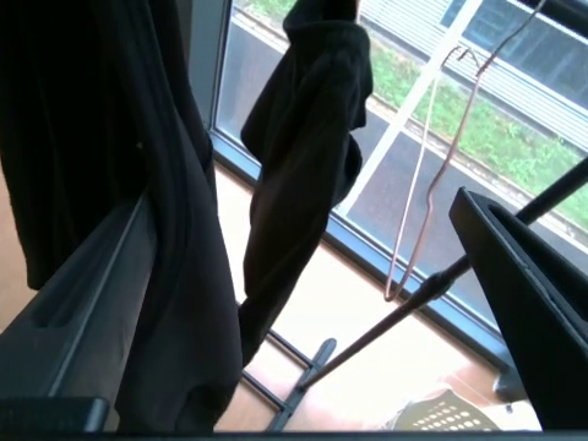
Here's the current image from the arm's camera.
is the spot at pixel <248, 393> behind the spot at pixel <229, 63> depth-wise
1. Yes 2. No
2.
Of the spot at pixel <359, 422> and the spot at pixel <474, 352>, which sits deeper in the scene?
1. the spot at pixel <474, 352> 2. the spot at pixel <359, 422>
1.
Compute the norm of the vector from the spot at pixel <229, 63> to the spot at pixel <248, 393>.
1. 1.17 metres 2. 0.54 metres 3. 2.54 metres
1.
